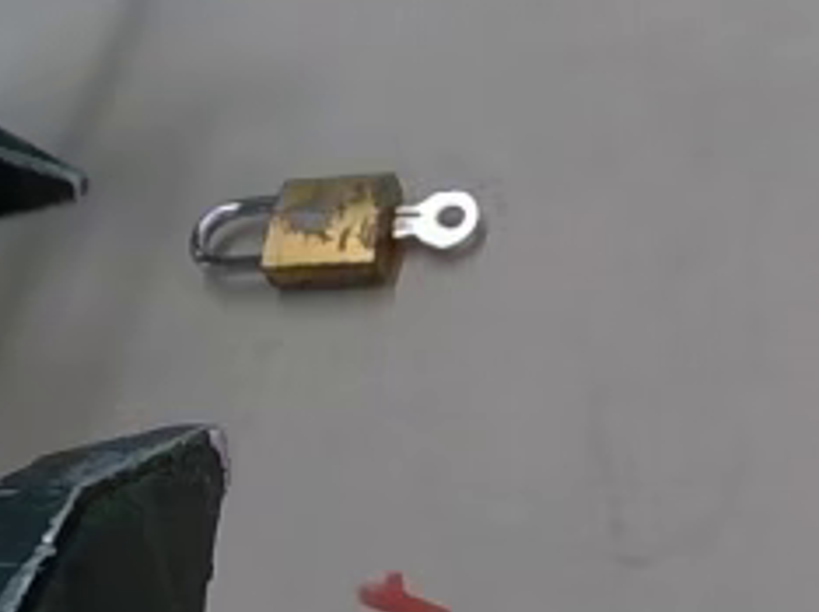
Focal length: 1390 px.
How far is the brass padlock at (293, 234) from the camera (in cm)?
28.4
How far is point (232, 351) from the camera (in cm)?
25.7
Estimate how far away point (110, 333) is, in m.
0.265
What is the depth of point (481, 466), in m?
0.232
